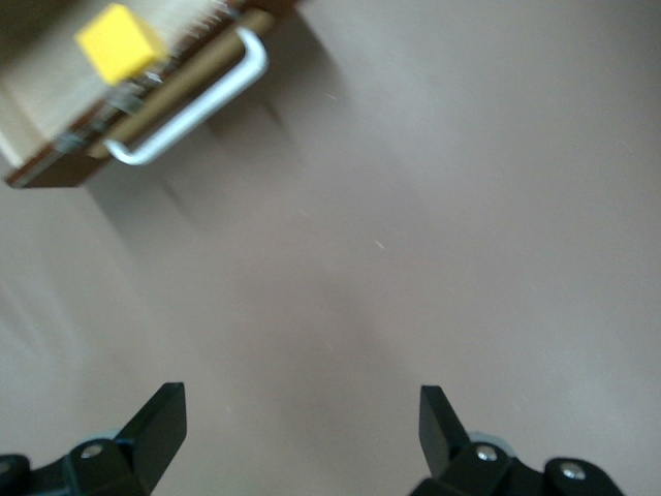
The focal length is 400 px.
[request] To stack the yellow block at pixel <118, 41> on top of the white handle, which way across the picture must the yellow block at pixel <118, 41> be moved, left or right?
1. right
2. left
[reply] 1
[request] Suppose the yellow block at pixel <118, 41> is pushed on its right side, camera view. Does it slide toward the white handle?
1. no
2. yes
[reply] 1
